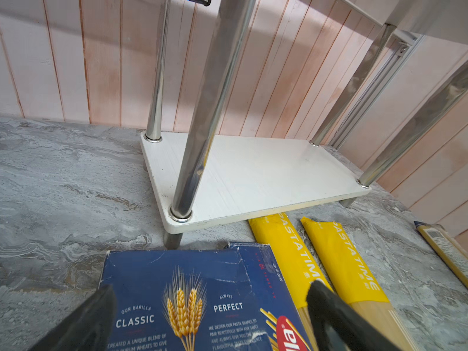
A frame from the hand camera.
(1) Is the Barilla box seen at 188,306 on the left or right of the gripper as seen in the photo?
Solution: Left
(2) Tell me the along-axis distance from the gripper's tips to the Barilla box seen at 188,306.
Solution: Approx. 0.040 metres
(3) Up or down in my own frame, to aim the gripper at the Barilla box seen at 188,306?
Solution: Down
